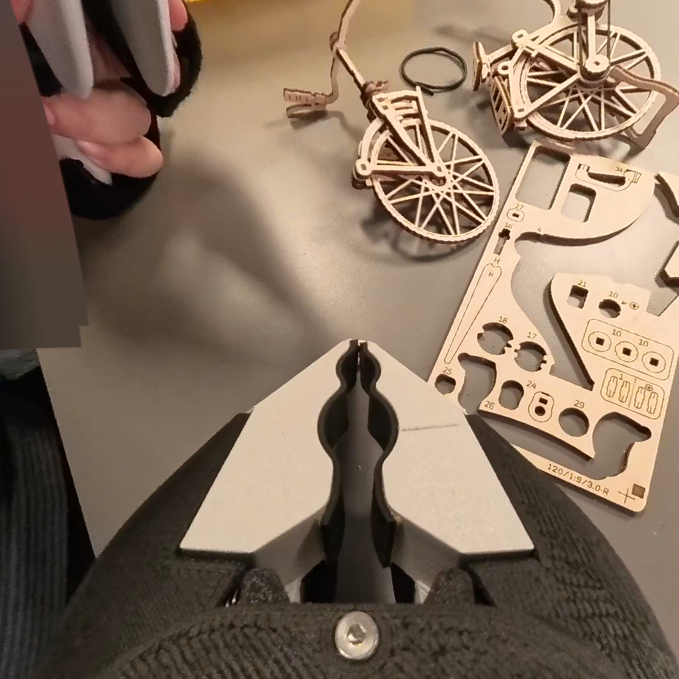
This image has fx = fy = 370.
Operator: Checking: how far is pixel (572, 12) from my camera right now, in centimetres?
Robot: 20.7
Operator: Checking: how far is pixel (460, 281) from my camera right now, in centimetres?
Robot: 17.3
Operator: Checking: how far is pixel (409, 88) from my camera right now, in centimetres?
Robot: 23.0
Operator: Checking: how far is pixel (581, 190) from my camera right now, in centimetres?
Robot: 19.0
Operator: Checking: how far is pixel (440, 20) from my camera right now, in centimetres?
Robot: 25.4
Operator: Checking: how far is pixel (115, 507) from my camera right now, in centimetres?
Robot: 14.1
